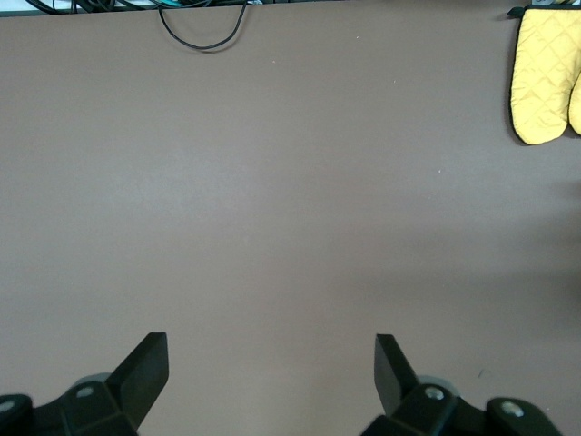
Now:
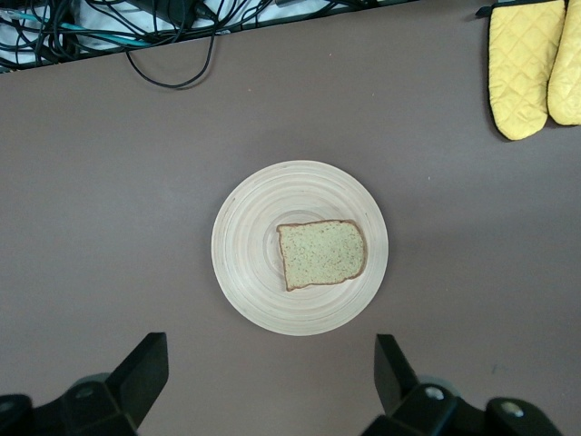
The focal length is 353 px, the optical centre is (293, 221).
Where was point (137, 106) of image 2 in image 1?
[162, 64]
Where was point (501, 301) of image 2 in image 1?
[497, 304]
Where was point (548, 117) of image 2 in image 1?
[568, 125]
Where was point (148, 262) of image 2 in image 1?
[151, 218]
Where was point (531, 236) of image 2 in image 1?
[535, 243]
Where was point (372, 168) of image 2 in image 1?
[384, 154]
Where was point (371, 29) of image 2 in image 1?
[401, 17]
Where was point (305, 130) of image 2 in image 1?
[323, 108]
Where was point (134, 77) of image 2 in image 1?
[163, 35]
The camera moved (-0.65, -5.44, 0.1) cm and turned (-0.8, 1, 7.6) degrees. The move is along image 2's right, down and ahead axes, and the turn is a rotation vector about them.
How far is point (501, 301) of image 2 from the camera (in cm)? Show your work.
In image 1: (497, 304)
Lens distortion: small
Corrected for the turn = (497, 304) rotated by (0.8, -1, -7.6) degrees = (497, 271)
Parallax in y = 271 − 301 = -30 px
Pixels from centre = 271 − 221 = 50 px
Depth = (focal length × move down − pixels from centre × move ahead) / parallax = (353 × (-5.44) − 50 × 0.1) / (-30) = (-1920.32 − 5) / (-30) = -1925.32 / (-30) = 64.2 cm
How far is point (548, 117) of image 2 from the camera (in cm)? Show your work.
In image 1: (568, 125)
Lens distortion: small
Corrected for the turn = (568, 125) rotated by (0.8, -1, -7.6) degrees = (544, 86)
Parallax in y = 86 − 117 = -31 px
Pixels from centre = 86 − 221 = -135 px
Depth = (focal length × move down − pixels from centre × move ahead) / parallax = (353 × (-5.44) − (-135) × 0.1) / (-31) = (-1920.32 − (-13.5)) / (-31) = -1906.82 / (-31) = 61.5 cm
